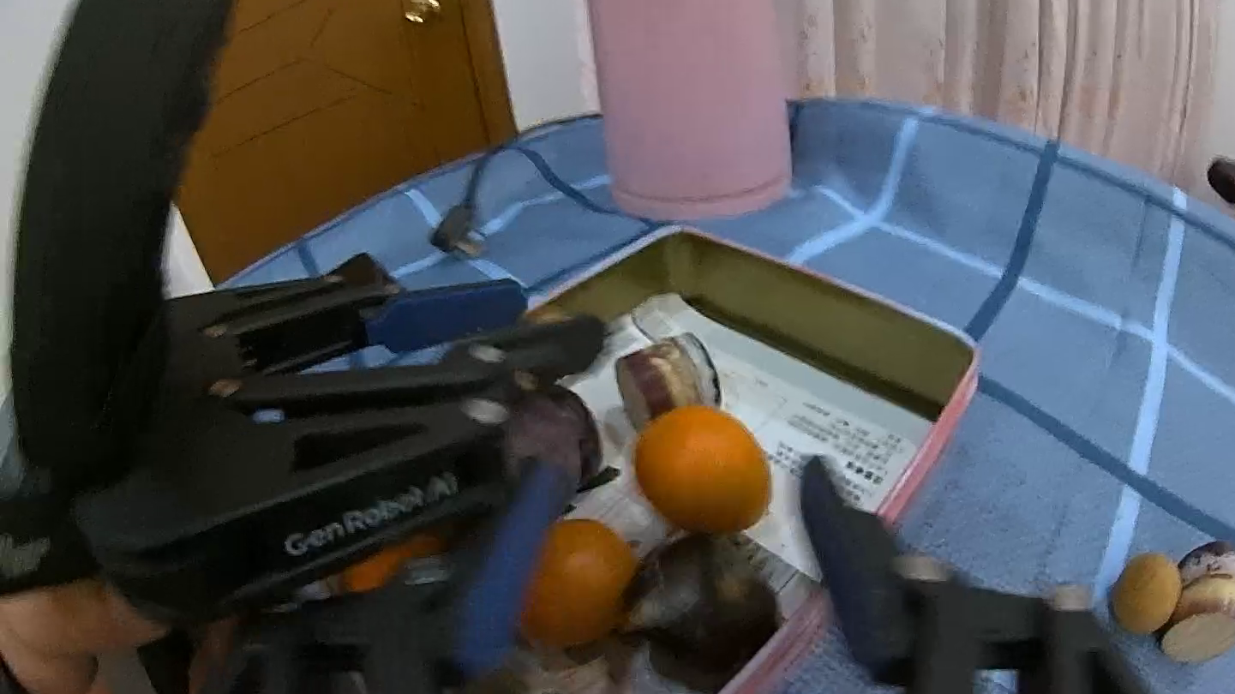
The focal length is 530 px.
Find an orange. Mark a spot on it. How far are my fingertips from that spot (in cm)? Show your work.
Where the fingertips would meet: at (674, 479), depth ≈ 12.9 cm
Orange: at (702, 469), depth ≈ 13.9 cm
Ahead = object depth - fingertip depth = 13.9 - 12.9 = 1.0 cm
Right of the fingertips ≈ 0.8 cm
Down from the fingertips ≈ 0.0 cm
Distance = √(ahead² + right² + down²) = √(1.0² + 0.8² + 0.0²) = 1.3 cm
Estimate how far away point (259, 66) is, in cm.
69.0
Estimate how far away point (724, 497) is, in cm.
13.9
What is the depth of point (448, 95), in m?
0.905
